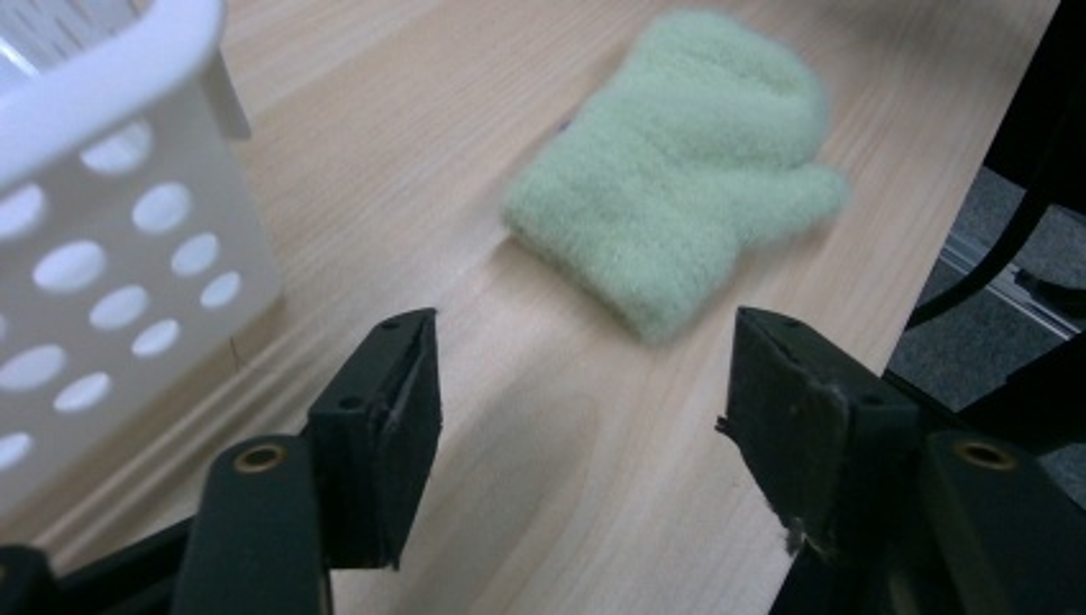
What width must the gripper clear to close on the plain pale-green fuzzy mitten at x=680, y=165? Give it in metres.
0.065 metres

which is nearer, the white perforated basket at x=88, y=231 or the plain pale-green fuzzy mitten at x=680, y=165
the white perforated basket

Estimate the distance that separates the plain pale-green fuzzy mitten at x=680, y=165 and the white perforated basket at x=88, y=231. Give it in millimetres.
129 millimetres

